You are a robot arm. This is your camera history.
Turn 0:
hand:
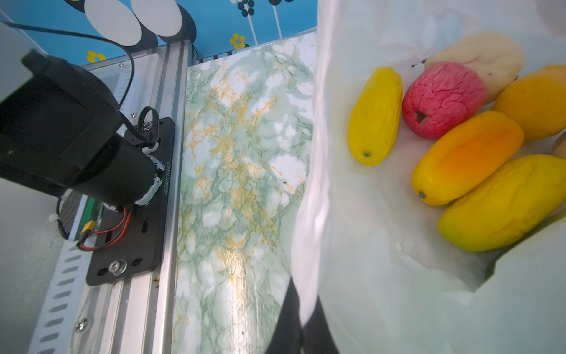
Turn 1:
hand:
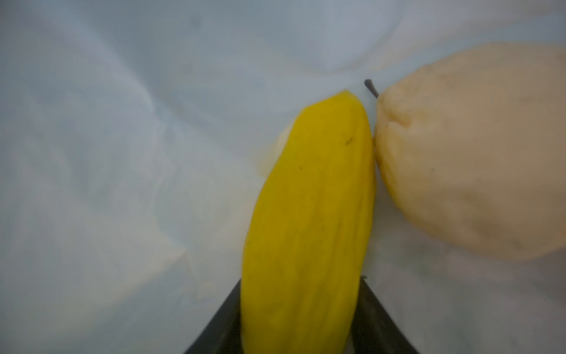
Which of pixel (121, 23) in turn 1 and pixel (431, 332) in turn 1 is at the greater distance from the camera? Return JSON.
{"value": "pixel (121, 23) in turn 1"}
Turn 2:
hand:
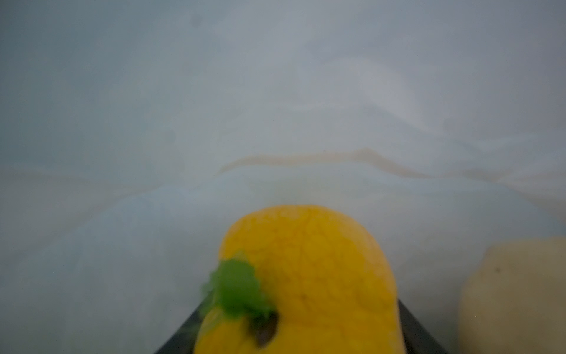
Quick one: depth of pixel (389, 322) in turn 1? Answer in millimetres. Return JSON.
{"value_mm": 65}
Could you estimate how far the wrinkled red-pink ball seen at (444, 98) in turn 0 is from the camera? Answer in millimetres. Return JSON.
{"value_mm": 173}
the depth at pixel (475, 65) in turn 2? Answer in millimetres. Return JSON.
{"value_mm": 199}
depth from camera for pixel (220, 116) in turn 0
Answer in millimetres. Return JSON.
{"value_mm": 296}
